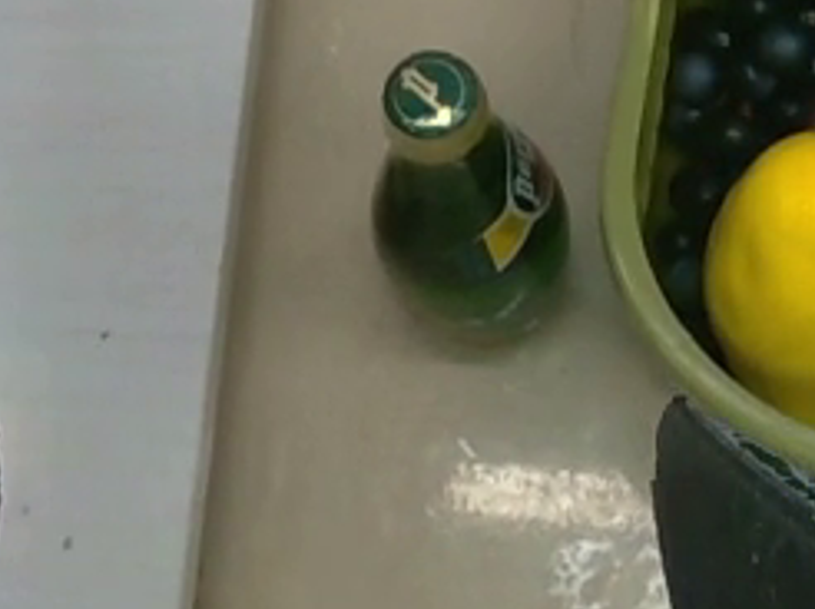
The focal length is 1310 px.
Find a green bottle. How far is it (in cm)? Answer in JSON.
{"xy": [472, 223], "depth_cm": 39.0}
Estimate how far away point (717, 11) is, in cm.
46.3
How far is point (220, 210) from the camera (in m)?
0.47
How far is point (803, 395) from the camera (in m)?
0.40
